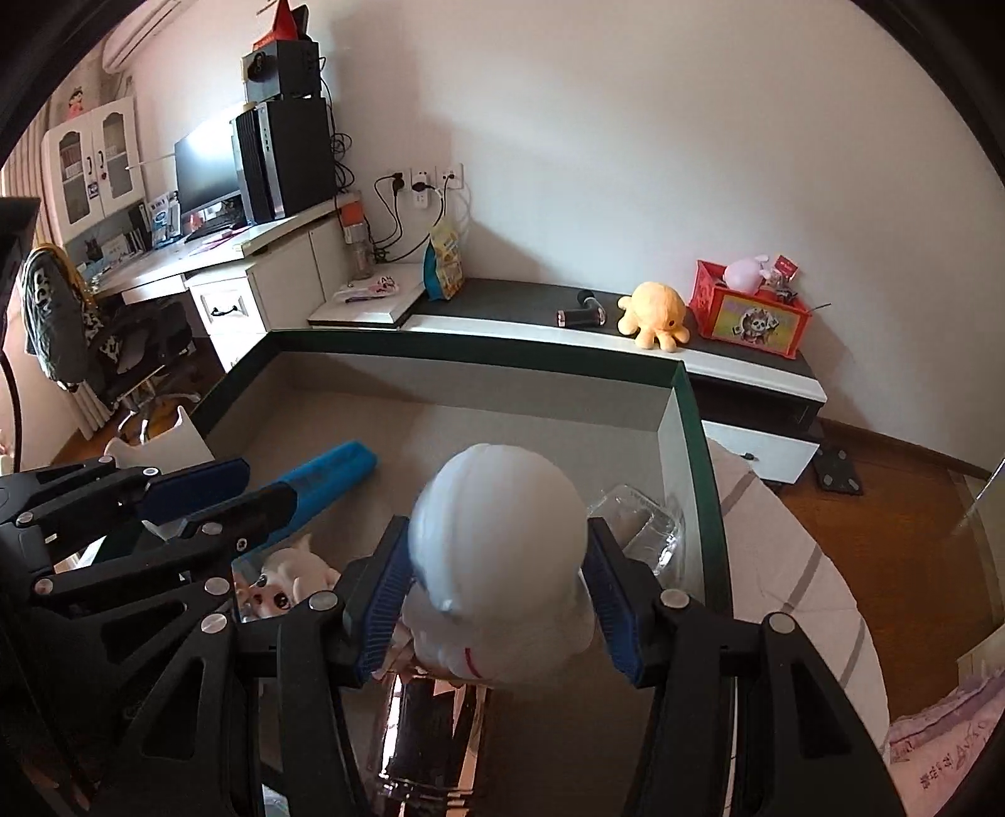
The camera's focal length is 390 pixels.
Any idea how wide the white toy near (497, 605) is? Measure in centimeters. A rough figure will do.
About 4 cm.

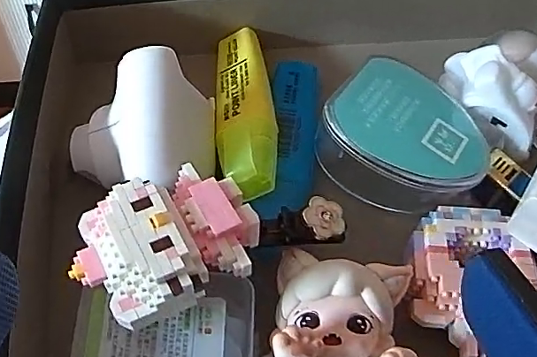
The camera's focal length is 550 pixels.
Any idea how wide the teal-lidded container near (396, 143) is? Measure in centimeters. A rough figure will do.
About 6 cm.

